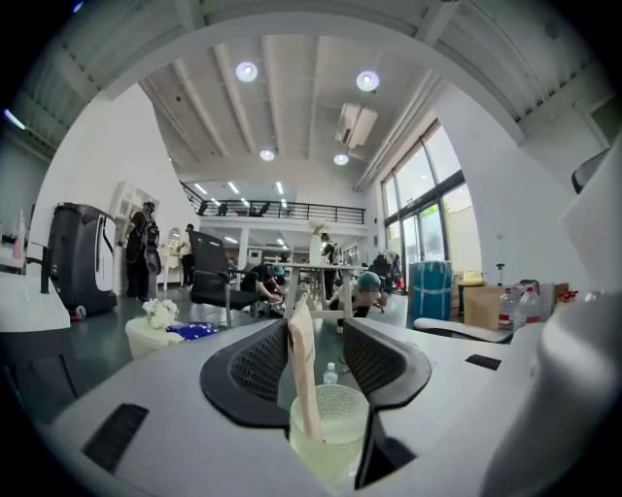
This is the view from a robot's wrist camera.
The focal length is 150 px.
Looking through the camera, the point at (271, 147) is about 5.67 m away.
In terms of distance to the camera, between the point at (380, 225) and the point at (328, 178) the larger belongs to the point at (328, 178).
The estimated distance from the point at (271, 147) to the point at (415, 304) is 7.37 m.
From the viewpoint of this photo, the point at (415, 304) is 1.93 m away.
